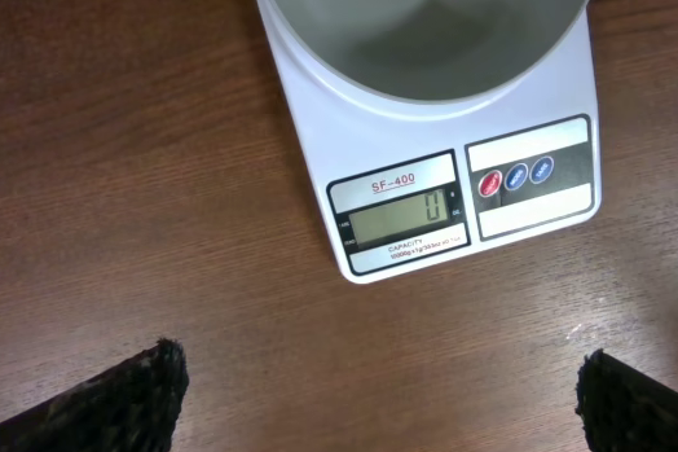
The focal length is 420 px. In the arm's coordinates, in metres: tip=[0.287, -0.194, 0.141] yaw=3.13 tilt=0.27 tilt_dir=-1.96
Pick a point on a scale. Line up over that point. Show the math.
Scale: at (450, 178)
Where the gripper would land: (363, 236)
Gap right in the picture ≈ 0.046 m
Gap up in the picture ≈ 0.032 m
Picture right, in the arm's axes = (cos(yaw), sin(yaw)) = (cos(3.13), sin(3.13)) = (-1.000, 0.012)
Picture up, in the arm's axes = (-sin(yaw), cos(yaw)) = (-0.012, -1.000)
Move = gap right · picture right + gap up · picture up = 0.046 · (-1.000, 0.012) + 0.032 · (-0.012, -1.000) = (-0.046, -0.031) m
Target = tip + move = (0.287, -0.194) + (-0.046, -0.031) = (0.241, -0.225) m
Length of the move = √((-0.046)² + (-0.031)²) = 0.055 m
Lined up already (within 0.02 m)? 0.055 ≥ 0.02, so no
